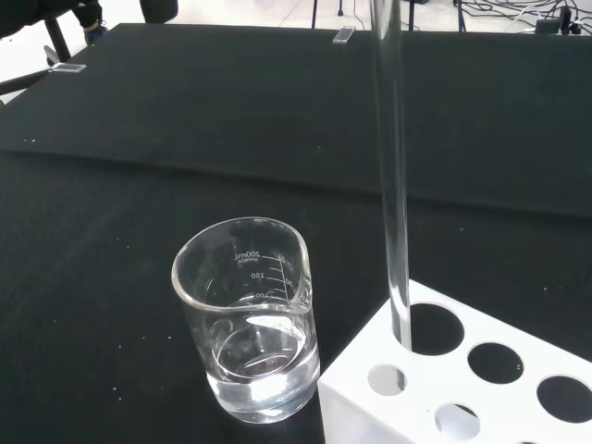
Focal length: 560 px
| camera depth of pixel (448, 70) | 61.4 cm |
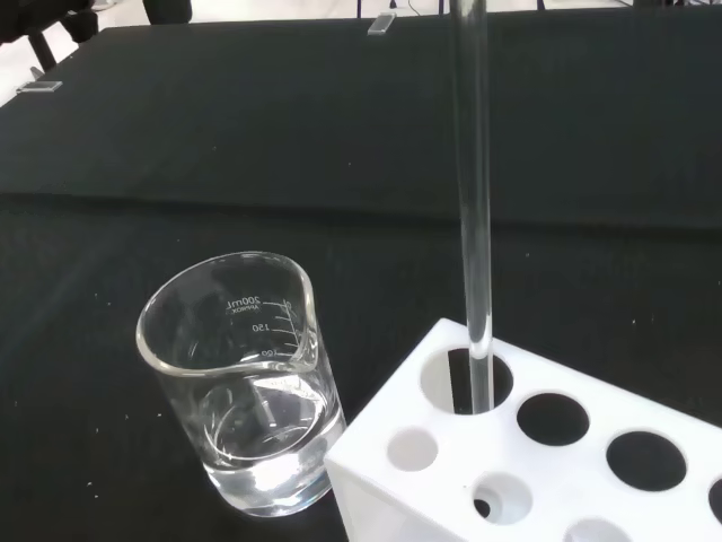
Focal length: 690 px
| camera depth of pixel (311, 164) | 51.4 cm |
